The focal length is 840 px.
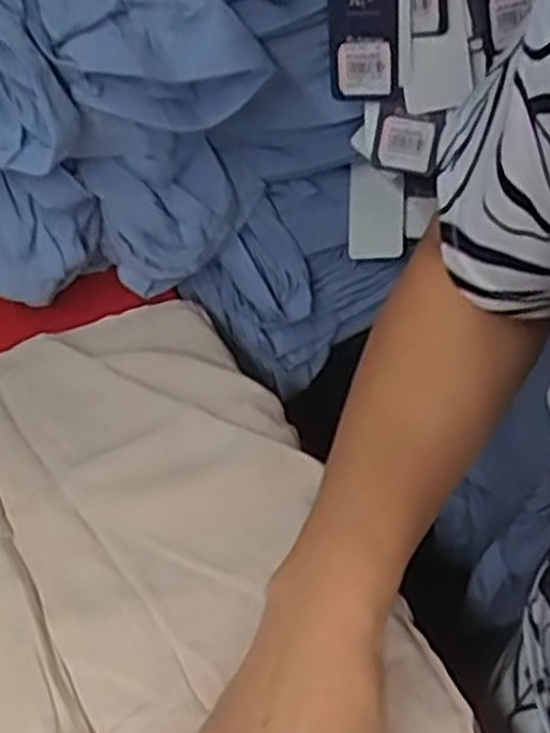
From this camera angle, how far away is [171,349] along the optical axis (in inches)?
23.22

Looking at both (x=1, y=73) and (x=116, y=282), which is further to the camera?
(x=116, y=282)

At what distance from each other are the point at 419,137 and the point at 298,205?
13.8 cm

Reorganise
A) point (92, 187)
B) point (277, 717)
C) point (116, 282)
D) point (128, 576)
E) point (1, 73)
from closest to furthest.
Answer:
point (277, 717) < point (128, 576) < point (1, 73) < point (92, 187) < point (116, 282)

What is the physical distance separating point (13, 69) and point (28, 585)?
0.290m

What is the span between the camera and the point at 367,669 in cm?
31.2

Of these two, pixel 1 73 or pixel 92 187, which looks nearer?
pixel 1 73

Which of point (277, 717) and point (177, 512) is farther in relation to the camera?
point (177, 512)

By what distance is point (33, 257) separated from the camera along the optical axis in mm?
582

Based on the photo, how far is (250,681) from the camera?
0.315m

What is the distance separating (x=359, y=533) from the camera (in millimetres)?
338

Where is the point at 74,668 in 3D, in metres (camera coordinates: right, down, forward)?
(-0.102, 0.154, 0.424)

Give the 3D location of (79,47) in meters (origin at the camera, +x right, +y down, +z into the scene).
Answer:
(-0.110, -0.180, 0.510)

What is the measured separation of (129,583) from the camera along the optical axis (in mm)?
458

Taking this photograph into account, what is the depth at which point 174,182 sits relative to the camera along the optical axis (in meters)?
0.598

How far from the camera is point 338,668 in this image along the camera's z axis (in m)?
0.310

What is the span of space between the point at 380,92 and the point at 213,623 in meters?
0.359

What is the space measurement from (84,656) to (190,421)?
0.161 metres

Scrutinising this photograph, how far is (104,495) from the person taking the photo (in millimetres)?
500

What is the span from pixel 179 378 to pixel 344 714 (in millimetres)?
304

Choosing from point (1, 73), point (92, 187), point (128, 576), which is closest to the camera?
point (128, 576)

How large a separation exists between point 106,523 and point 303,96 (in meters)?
0.339

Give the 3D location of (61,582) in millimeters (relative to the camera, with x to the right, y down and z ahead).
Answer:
(-119, 121, 470)
